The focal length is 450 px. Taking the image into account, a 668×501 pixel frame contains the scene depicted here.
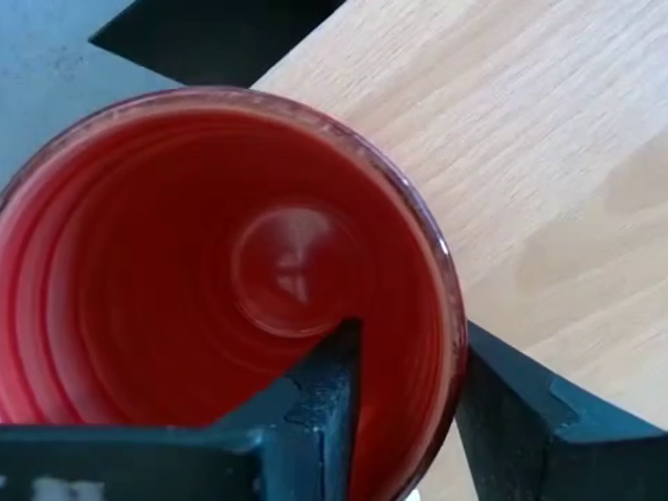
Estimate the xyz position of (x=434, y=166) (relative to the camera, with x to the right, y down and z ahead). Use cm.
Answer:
(3.9, -3.2, 17.0)

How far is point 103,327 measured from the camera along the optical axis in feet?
0.37

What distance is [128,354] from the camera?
4.58 inches

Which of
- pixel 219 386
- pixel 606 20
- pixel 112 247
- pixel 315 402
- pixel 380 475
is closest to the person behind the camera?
pixel 315 402

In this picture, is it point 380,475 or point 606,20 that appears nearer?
point 380,475

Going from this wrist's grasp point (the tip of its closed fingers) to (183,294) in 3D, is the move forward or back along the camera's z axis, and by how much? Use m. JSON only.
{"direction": "forward", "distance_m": 0.025}

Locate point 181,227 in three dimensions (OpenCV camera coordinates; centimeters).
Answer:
(-4.1, -0.6, 12.5)

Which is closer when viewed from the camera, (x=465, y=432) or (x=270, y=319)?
(x=465, y=432)

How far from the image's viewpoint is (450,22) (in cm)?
16.5

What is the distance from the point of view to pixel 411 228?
0.241ft

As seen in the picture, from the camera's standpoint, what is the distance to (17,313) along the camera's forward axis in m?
0.09

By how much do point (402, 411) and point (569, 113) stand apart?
13.4 cm

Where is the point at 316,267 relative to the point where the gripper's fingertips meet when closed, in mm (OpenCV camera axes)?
(-22, -14, 40)

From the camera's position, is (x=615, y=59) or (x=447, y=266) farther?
(x=615, y=59)

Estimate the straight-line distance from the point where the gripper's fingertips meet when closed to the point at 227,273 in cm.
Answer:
6.4

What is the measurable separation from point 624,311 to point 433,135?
10.3 centimetres

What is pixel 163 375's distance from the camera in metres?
0.12

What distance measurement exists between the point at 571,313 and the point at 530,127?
2.95 inches

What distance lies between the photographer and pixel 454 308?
0.08 meters

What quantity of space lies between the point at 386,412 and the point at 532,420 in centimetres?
4.4

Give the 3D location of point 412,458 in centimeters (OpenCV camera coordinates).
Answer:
(1.5, 3.8, 8.1)

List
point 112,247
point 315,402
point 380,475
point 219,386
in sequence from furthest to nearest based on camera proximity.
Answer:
point 219,386, point 112,247, point 380,475, point 315,402

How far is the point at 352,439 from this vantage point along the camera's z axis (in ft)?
0.28

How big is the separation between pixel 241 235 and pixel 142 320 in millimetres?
39

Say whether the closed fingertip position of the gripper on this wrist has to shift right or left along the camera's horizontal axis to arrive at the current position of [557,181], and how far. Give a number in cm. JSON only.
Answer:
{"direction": "right", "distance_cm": 6.9}

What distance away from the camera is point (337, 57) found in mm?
168

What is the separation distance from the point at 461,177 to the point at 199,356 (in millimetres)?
112
